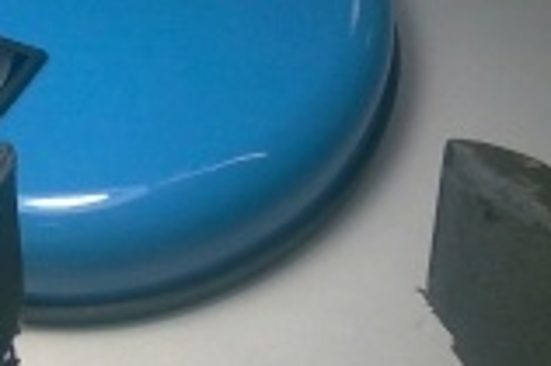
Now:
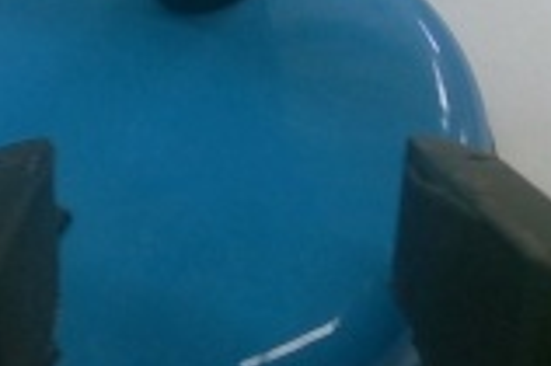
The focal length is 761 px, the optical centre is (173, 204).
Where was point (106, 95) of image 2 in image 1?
out of view
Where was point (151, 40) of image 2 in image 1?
out of view
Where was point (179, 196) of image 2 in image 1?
[142, 43]
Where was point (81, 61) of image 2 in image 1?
out of view
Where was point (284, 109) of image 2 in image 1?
out of view
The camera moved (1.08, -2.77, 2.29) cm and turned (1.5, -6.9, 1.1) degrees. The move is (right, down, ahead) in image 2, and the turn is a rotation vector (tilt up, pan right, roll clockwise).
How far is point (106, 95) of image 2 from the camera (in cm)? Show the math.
Match in image 1: out of view, so can't triangulate
Estimated depth ≈ 14.9 cm
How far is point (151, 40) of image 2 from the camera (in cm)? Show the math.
Match in image 1: out of view, so can't triangulate
Estimated depth ≈ 15.6 cm
